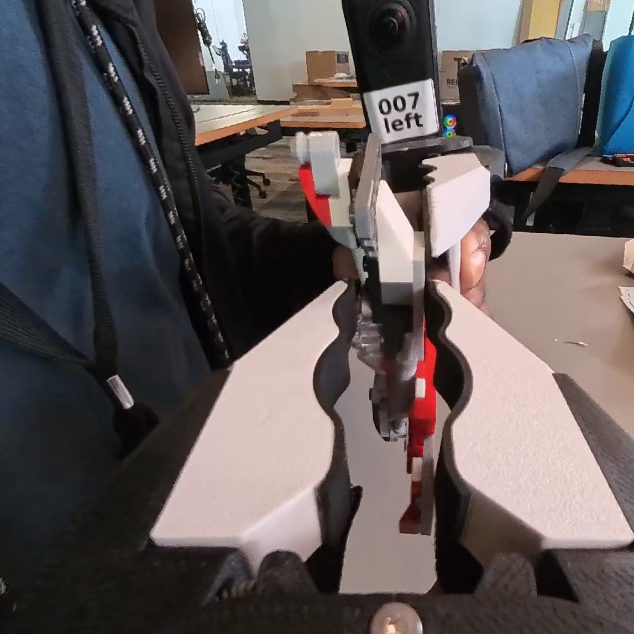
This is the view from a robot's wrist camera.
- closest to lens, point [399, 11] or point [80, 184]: point [80, 184]
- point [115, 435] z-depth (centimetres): 19.6
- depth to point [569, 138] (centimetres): 103.5
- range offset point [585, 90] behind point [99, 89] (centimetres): 88.1
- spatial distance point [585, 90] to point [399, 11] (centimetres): 120.0
